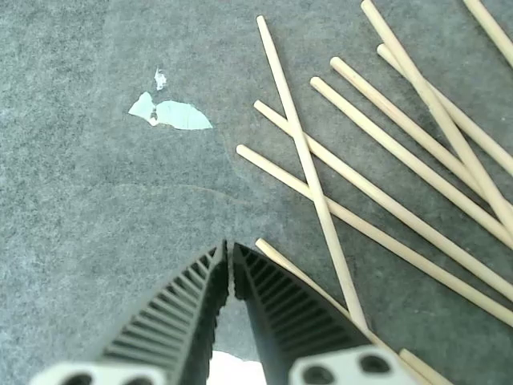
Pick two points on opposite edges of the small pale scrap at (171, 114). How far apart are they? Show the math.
True size ≈ 1.3 cm
Edges: (168, 125), (175, 101)
Size in the image = sqrt((175 - 168)^2 + (125 - 101)^2) = 25 px
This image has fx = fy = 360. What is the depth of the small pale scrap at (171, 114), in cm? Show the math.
Depth = focal length * true size / size in the image = 360 * 1.3 / 25 = 18.7 cm
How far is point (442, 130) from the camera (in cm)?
16.2
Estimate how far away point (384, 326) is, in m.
0.155
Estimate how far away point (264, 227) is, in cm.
17.3
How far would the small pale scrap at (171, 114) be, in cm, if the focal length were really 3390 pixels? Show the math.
Depth = focal length * true size / size in the image = 3390 * 1.3 / 25 = 176.3 cm
